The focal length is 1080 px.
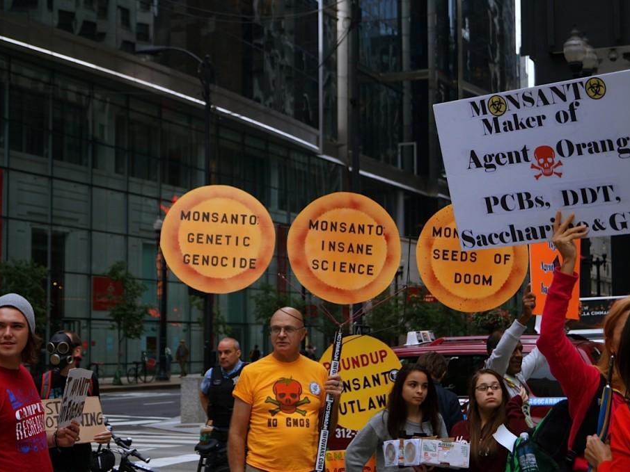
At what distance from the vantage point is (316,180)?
192 ft

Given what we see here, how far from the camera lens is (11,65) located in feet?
130

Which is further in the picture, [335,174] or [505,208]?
[335,174]

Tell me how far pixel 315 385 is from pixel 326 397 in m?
0.10

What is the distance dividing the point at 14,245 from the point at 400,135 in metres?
32.3

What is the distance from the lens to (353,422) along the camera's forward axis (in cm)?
885

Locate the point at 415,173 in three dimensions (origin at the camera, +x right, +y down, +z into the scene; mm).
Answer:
(6299, -3910, 67562)

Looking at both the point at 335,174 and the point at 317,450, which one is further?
the point at 335,174

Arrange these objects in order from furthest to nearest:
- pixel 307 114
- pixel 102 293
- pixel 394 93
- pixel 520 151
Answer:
pixel 394 93 → pixel 307 114 → pixel 102 293 → pixel 520 151

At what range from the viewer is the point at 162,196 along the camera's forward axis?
4800cm

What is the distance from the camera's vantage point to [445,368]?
8.31 meters

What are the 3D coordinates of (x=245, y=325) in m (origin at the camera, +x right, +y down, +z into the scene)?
(-3.47, 4.48, 53.94)

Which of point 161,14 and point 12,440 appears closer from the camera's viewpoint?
point 12,440

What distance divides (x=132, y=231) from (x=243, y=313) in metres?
9.54

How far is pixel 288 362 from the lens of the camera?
6870 millimetres

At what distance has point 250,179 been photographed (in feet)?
175

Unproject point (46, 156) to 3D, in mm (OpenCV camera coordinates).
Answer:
(-10377, -3100, 41780)

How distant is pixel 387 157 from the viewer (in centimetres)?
6504

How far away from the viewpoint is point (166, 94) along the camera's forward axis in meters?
44.9

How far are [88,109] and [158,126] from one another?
439cm

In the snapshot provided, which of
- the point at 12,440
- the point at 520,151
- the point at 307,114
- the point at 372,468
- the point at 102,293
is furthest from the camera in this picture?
the point at 307,114

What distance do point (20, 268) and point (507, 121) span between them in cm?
3272

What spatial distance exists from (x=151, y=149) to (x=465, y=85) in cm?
2895
